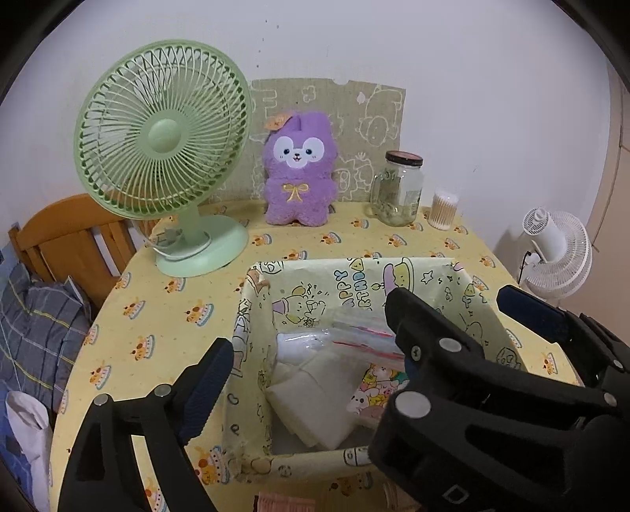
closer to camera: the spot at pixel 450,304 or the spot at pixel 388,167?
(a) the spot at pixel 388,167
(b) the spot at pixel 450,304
b
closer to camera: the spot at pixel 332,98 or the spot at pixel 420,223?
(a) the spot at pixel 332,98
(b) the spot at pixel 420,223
a
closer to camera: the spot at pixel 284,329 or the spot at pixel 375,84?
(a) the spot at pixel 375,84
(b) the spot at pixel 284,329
b
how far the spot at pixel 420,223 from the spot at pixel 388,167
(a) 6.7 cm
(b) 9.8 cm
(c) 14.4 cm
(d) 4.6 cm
c
